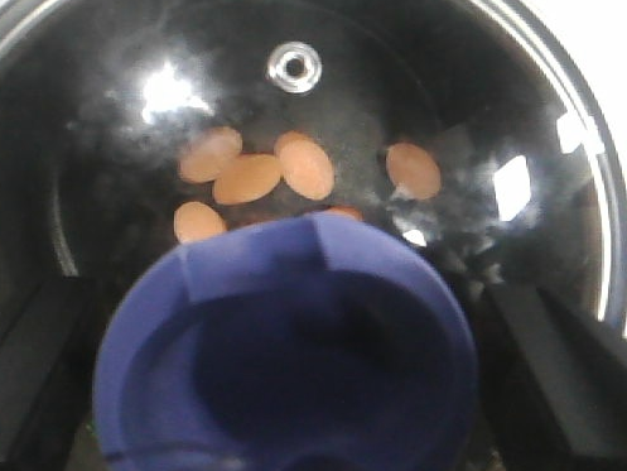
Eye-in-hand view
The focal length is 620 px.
**Question:** Which lies at the greater depth: the spot at 394,432 or the spot at 428,248?
**Answer:** The spot at 428,248.

**Question:** Estimate depth: the spot at 206,46.
**Answer:** Approximately 7.8 inches.

**Question:** Range to the spot at 149,461?
**Answer:** Approximately 3.3 inches.

**Question:** Between the spot at 218,137 and the spot at 206,46, what's the distance?
**Answer:** Approximately 1.2 inches.

